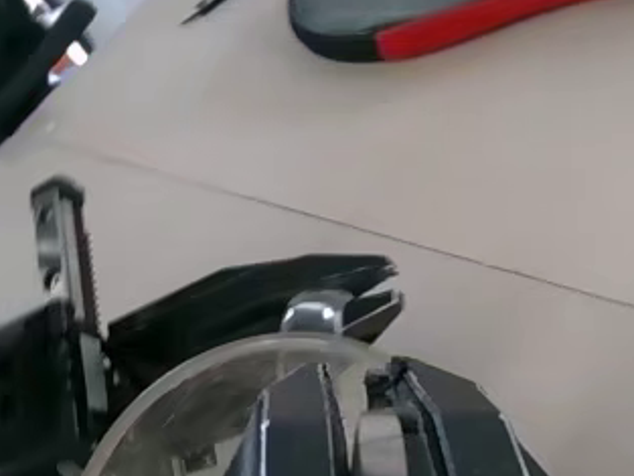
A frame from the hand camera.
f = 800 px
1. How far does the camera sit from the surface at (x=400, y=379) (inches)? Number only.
3.4
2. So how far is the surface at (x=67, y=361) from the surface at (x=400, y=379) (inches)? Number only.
5.2
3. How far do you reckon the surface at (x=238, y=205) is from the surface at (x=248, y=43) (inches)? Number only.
6.8
